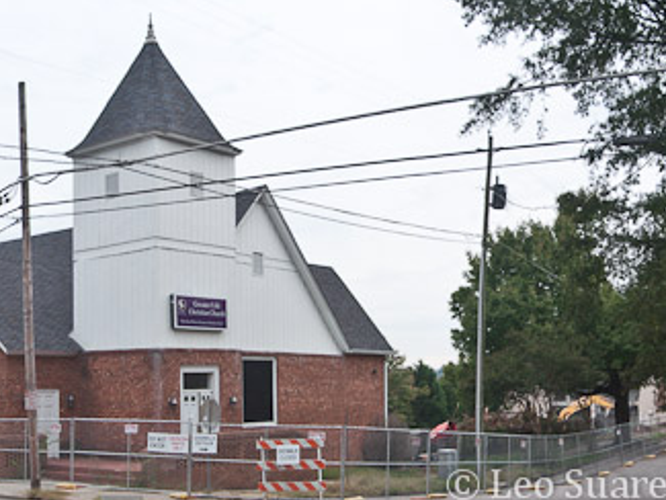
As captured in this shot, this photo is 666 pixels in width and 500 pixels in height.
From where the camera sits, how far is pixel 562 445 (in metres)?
36.3

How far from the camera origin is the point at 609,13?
2061cm

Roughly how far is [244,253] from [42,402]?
7.03 m

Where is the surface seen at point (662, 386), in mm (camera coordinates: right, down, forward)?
(6727, 2803, 24953)

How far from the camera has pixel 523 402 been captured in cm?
4909

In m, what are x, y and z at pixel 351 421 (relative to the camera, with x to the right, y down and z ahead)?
(0.54, 5.29, 36.55)

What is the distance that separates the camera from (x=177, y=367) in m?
29.6

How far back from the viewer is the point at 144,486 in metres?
25.7

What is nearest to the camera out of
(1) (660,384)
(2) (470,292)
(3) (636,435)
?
(1) (660,384)

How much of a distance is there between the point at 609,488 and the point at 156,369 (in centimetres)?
1173

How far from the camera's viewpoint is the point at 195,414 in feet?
99.3

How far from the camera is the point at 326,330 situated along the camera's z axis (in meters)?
36.0

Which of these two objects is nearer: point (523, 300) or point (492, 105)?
point (492, 105)

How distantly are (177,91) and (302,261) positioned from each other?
6834 millimetres

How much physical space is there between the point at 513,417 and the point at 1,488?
31.3m

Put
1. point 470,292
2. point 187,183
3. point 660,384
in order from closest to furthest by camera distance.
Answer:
point 660,384
point 187,183
point 470,292

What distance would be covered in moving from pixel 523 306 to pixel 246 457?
27.7 metres

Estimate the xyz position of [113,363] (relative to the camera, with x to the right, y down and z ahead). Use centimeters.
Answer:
(-569, 295, 3005)

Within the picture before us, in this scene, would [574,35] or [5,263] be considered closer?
[574,35]

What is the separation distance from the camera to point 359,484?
27.0m

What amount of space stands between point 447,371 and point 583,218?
39.9 metres

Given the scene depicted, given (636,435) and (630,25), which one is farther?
(636,435)

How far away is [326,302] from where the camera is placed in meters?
35.9
